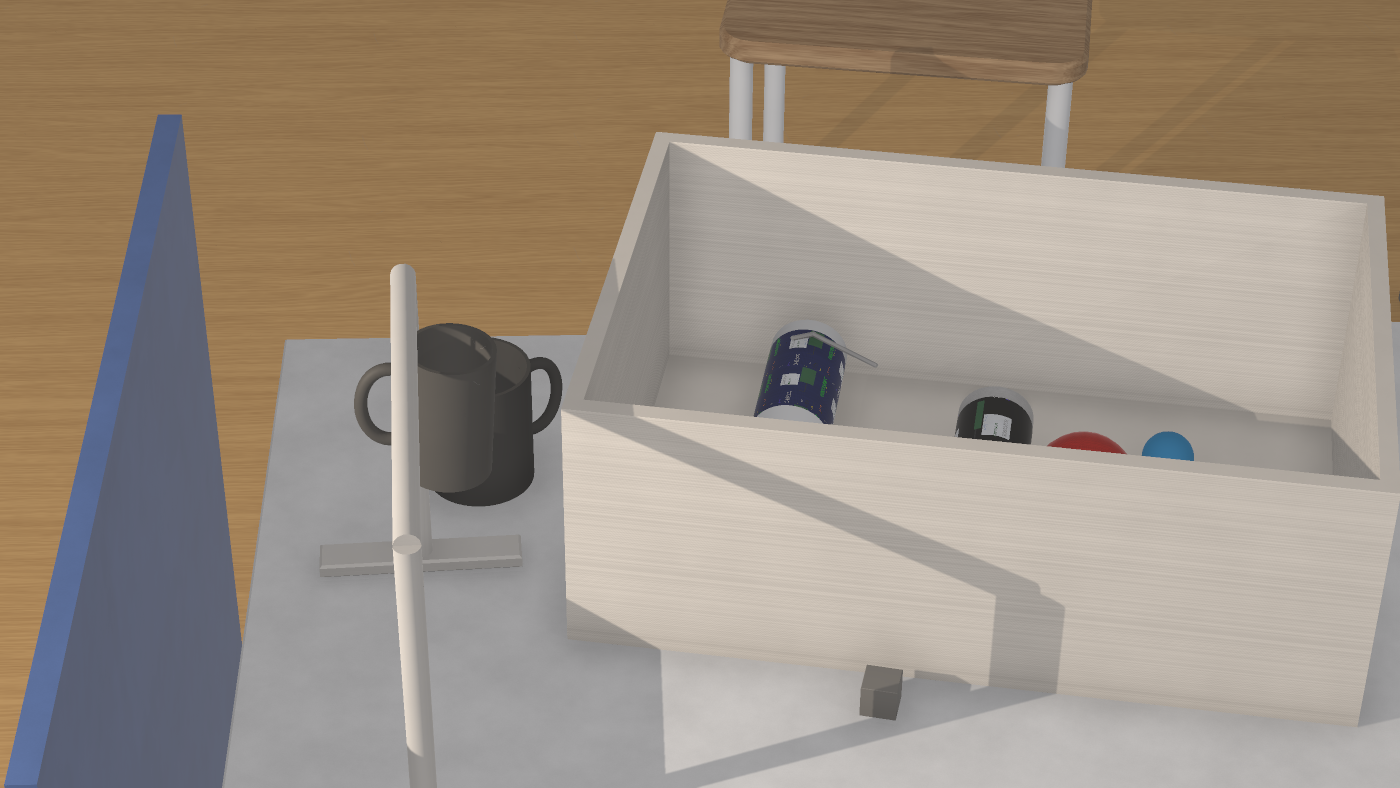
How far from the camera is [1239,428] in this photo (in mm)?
2447

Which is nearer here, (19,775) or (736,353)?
(19,775)

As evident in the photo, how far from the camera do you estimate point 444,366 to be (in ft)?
7.033

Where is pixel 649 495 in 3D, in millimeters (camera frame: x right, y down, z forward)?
(-37, 75, 2130)

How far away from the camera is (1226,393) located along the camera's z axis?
2.460 metres

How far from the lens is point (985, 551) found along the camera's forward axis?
83.04 inches

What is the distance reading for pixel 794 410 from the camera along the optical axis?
2.353 metres

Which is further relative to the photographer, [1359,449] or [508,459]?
[508,459]

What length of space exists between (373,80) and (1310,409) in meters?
2.117

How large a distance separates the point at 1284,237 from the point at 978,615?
1.491ft

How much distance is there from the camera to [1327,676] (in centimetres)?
212.5

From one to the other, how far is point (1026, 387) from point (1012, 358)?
0.032 meters

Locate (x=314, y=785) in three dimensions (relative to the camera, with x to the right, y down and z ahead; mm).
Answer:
(-280, 284, 2091)

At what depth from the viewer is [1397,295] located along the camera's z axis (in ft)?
12.503

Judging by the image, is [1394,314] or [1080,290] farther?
[1394,314]

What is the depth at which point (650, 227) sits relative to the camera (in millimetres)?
2346

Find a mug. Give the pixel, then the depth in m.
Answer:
(446, 406), 2.087 m

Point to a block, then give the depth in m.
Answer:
(881,692), 2.138 m

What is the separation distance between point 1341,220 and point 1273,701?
0.430 meters
